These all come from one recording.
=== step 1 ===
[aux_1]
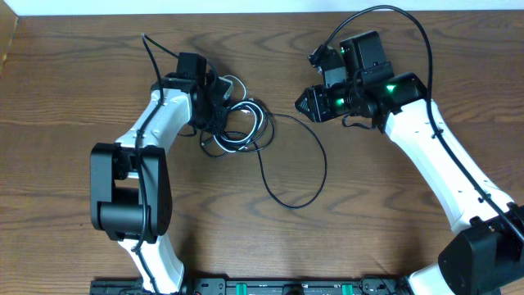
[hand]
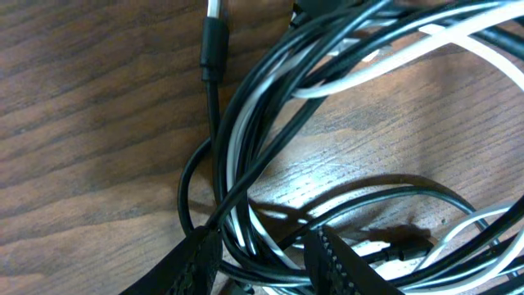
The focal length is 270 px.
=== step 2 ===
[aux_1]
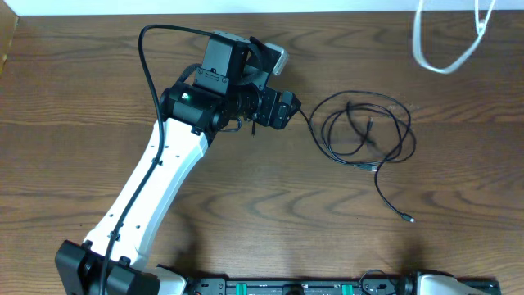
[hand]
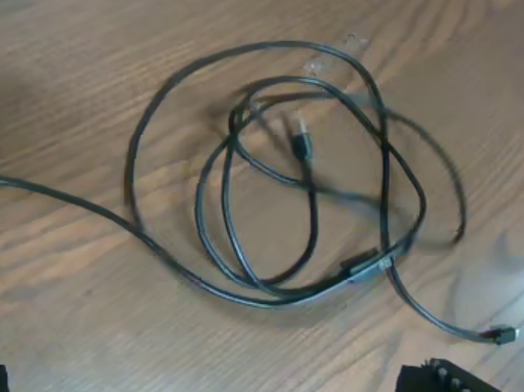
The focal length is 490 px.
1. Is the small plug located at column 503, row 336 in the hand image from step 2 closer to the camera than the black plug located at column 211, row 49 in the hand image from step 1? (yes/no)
no
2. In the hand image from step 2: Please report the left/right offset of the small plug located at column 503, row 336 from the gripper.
260 mm right
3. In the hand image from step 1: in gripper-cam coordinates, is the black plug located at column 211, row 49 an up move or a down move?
up
